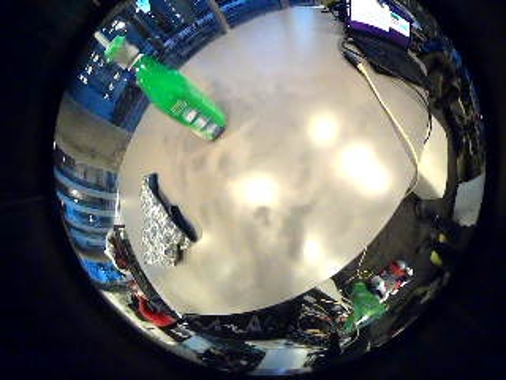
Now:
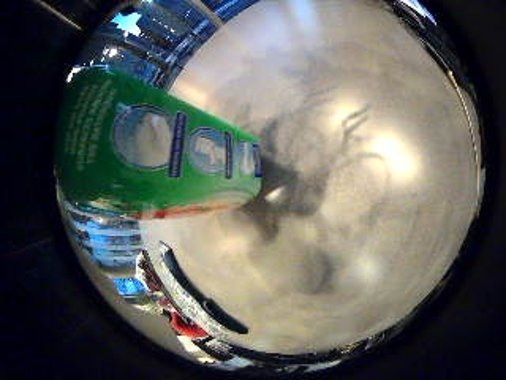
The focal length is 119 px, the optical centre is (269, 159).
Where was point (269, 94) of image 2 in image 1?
[238, 81]
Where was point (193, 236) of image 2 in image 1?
[183, 147]
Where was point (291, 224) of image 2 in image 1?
[235, 121]
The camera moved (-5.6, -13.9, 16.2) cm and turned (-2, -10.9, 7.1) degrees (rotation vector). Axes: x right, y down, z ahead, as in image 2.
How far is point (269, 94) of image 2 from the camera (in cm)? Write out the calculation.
Match in image 1: (238, 81)
Lens distortion: too large to triangulate
Depth ≈ 12.5 cm
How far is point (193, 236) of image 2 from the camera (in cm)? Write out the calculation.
Match in image 1: (183, 147)
Lens distortion: too large to triangulate
Depth ≈ 14.7 cm
